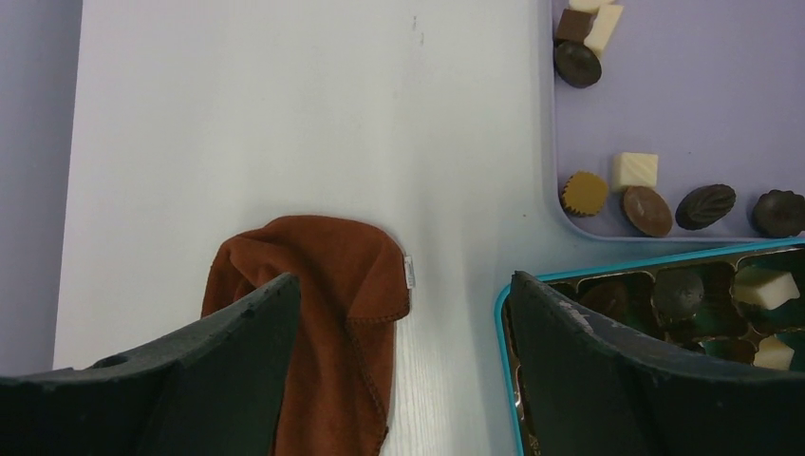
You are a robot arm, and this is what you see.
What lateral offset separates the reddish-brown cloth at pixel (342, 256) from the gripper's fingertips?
47 millimetres to the left

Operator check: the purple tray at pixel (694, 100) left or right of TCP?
right

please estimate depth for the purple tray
285 millimetres

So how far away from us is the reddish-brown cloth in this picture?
310 millimetres

